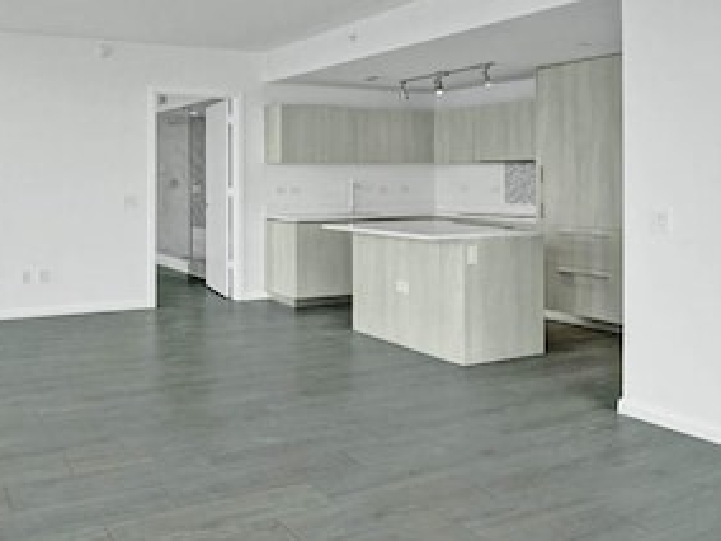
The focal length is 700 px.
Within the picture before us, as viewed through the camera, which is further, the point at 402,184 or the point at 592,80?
the point at 402,184

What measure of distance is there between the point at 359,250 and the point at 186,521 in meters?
3.75

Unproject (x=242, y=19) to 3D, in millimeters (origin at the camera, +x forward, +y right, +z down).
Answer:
(5661, -987, -2124)

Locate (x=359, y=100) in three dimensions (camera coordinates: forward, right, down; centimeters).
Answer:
(824, -5, -200)

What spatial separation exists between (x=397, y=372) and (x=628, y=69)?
2.31 m

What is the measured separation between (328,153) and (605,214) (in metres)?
2.64

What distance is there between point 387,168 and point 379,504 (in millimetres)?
5806

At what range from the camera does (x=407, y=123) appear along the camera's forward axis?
813 cm

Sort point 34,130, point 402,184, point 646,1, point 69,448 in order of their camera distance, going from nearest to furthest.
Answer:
point 69,448 < point 646,1 < point 34,130 < point 402,184

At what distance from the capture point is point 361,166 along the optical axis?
8.20 meters

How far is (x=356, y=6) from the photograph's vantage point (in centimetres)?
548

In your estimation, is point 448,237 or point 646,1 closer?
point 646,1

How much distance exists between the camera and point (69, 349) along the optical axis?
16.6ft

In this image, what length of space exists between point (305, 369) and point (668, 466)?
2084 millimetres

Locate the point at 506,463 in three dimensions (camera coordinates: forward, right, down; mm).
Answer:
(3572, 598, 841)

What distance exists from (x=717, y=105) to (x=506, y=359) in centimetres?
229

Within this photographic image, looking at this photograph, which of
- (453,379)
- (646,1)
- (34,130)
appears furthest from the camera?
(34,130)

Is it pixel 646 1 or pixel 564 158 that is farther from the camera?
pixel 564 158

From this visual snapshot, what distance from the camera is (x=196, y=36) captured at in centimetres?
628

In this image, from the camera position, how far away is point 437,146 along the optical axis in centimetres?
839

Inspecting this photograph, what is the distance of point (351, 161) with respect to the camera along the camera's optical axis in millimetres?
7712

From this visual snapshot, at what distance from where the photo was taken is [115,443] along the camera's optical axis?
11.1ft

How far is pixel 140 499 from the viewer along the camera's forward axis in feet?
9.33
